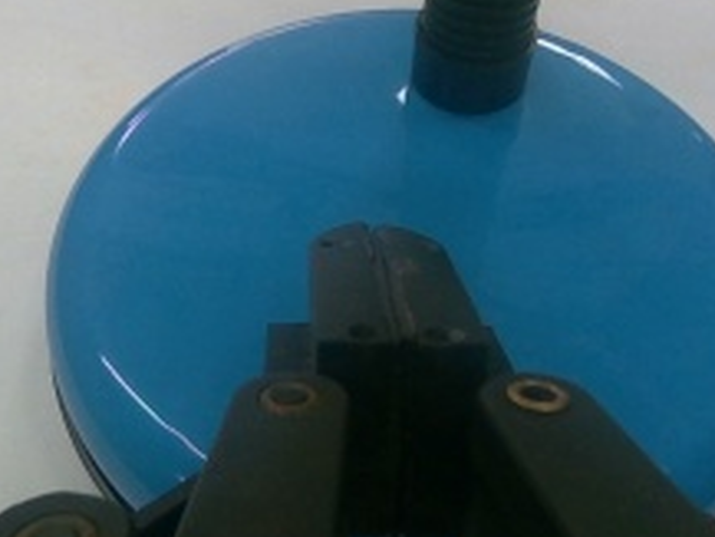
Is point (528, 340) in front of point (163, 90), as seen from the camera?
Yes

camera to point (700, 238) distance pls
Looks like 13.2 centimetres.

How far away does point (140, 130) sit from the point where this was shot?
14.2 centimetres from the camera.

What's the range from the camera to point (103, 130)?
Close to 17.2 centimetres.

